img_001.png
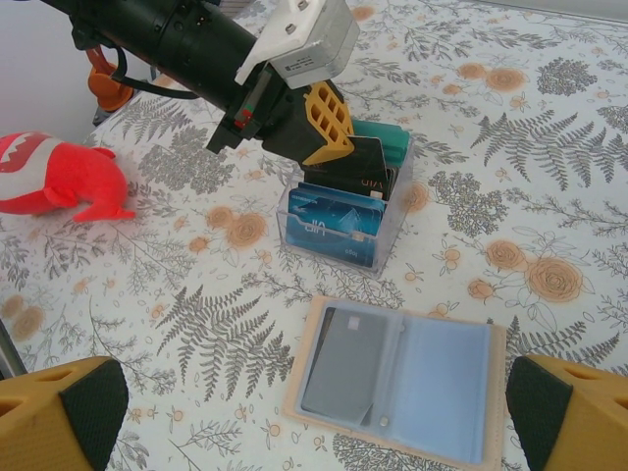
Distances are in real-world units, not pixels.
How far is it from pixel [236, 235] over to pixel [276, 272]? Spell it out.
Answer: Seven centimetres.
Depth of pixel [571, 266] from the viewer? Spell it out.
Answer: Thirty-one centimetres.
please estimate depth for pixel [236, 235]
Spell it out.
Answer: Forty-two centimetres.
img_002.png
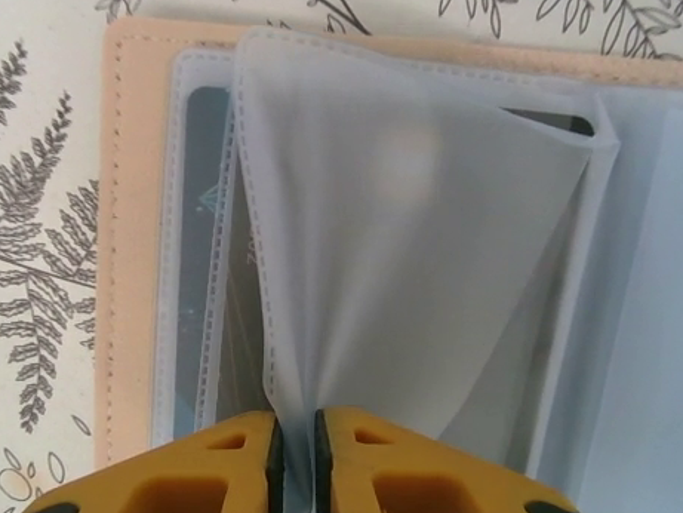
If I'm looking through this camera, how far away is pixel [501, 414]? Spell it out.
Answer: Eleven centimetres.
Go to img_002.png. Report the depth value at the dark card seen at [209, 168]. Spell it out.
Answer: Ten centimetres.
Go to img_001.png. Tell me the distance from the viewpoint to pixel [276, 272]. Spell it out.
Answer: Thirty-eight centimetres.
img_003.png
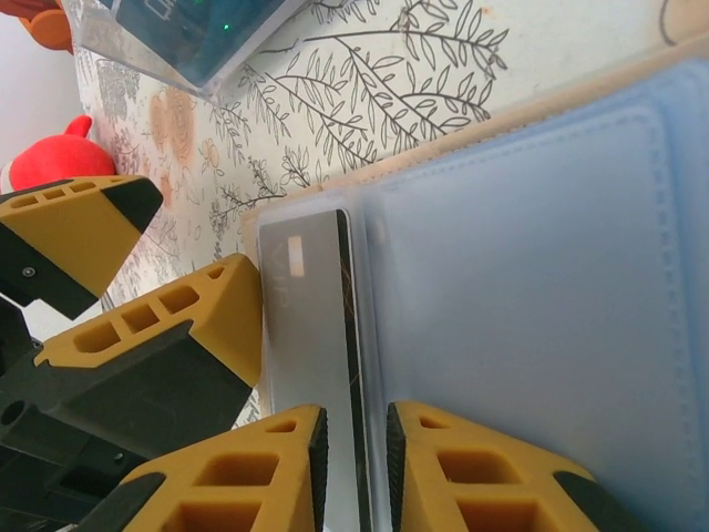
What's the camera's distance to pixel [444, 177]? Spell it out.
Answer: Eight centimetres.
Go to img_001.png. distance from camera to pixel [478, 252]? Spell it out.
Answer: Thirty-four centimetres.
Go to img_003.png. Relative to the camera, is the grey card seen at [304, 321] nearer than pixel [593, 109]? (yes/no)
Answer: No.
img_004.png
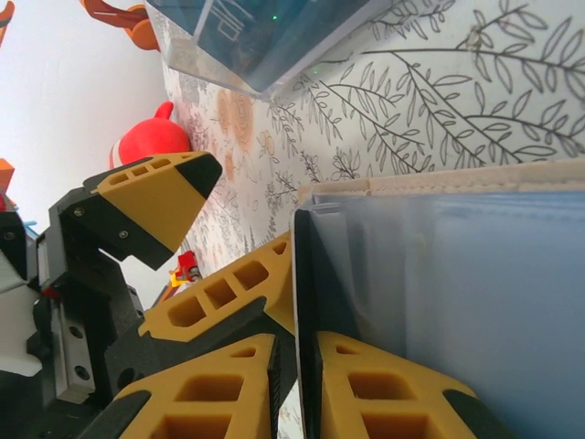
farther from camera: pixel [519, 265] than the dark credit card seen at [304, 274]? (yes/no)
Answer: No.
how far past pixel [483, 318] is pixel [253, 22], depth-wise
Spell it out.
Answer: Four centimetres.
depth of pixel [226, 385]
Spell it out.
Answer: Seven centimetres.
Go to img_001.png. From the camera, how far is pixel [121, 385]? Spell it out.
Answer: Nine centimetres.
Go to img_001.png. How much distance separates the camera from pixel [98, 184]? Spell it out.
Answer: Forty-six centimetres.
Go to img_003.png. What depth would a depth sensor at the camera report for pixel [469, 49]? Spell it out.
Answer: Eight centimetres.
